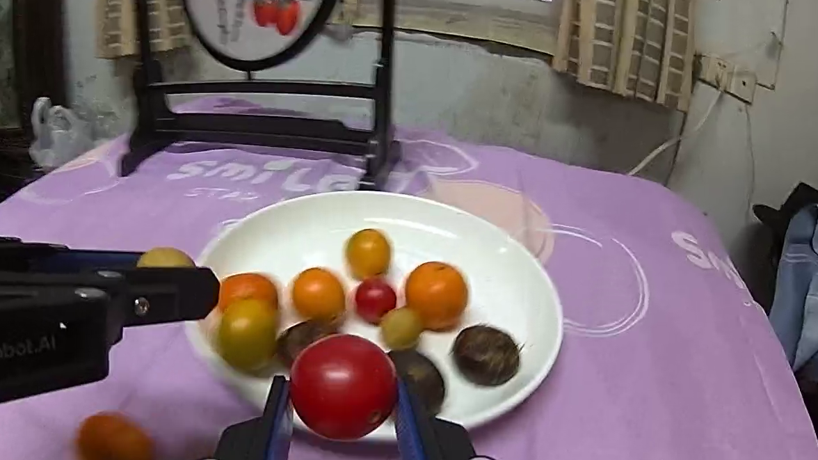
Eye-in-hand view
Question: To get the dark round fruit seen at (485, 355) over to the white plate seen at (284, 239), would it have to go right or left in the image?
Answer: Left

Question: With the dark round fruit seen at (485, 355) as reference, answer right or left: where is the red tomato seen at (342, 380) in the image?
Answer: Left

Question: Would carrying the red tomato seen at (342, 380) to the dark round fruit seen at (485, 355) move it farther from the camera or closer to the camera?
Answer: Farther

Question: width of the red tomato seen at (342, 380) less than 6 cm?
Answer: Yep

